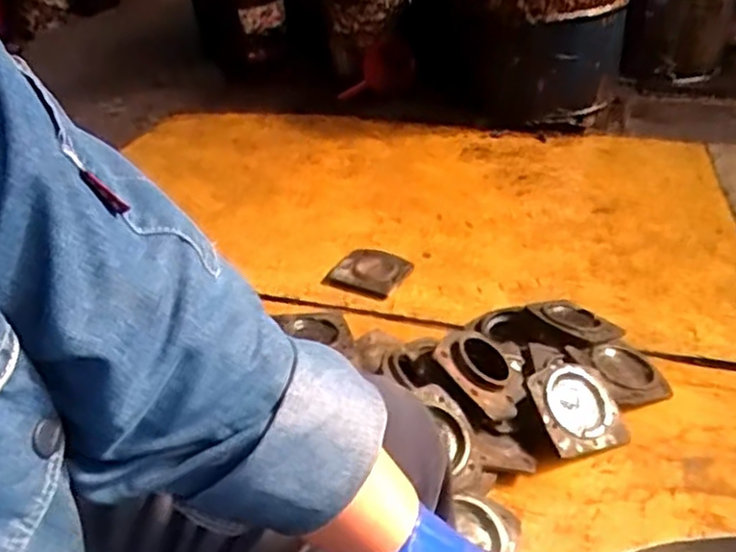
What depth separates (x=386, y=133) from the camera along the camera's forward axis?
266.3 cm

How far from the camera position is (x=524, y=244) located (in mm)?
1761

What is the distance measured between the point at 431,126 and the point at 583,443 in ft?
6.20

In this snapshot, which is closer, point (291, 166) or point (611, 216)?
point (611, 216)

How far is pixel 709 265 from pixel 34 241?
5.496 feet

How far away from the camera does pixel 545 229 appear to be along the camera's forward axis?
6.026ft

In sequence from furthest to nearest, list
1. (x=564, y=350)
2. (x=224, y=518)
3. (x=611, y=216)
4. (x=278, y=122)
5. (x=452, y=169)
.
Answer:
(x=278, y=122)
(x=452, y=169)
(x=611, y=216)
(x=564, y=350)
(x=224, y=518)

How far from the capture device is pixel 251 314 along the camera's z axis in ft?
1.17

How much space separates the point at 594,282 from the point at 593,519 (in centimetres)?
70.2

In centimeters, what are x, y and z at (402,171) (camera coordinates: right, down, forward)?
(11.3, -34.6, 233.4)

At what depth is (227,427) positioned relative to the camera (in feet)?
1.14

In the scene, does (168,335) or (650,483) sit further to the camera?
(650,483)

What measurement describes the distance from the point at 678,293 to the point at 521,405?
637 millimetres

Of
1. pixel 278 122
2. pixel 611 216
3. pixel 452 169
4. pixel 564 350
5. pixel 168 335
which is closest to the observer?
pixel 168 335

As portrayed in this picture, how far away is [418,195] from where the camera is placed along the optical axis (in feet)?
6.90

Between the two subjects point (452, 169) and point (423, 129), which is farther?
point (423, 129)

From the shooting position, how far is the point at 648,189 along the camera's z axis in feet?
6.95

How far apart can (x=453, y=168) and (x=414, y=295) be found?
836 millimetres

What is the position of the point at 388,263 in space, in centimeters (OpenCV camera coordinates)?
(5.0, -3.2, 171.1)

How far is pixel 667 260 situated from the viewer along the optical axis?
1.68m

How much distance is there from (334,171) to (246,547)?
1923 millimetres

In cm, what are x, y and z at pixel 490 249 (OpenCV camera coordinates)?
(30.2, -6.5, 173.5)

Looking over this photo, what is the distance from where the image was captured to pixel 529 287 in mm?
1608
